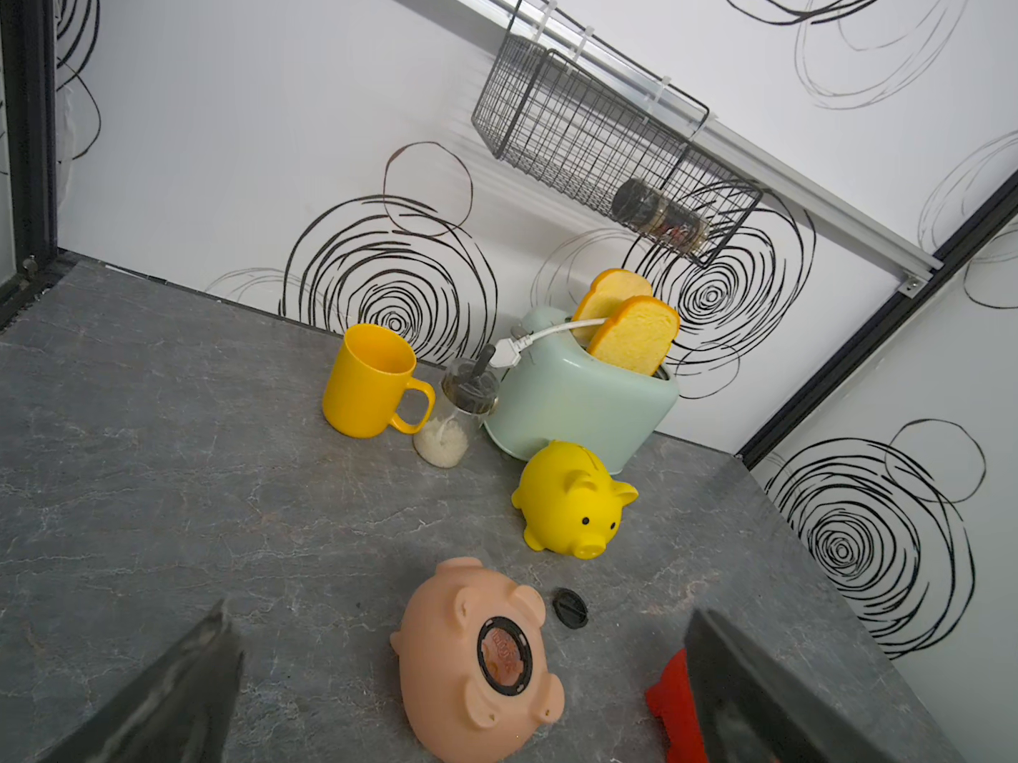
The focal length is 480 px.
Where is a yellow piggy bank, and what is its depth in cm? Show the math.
Position in the image: (571, 500)
Endpoints: (542, 549), (596, 456)
Apparent span = √((596 − 542)² + (549 − 456)²) = 108 px
Physical span ≈ 10.9 cm
Depth = focal length × physical span / apparent span = 480 × 10.9 / 108 = 48.4 cm
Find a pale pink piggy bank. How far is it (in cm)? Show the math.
Position in the image: (480, 687)
Endpoints: (401, 682), (544, 651)
Apparent span = √((544 − 401)² + (682 − 651)²) = 146 px
Physical span ≈ 9.9 cm
Depth = focal length × physical span / apparent span = 480 × 9.9 / 146 = 32.5 cm
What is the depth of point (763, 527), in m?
0.782
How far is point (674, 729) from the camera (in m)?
0.412
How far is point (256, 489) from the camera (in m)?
0.440
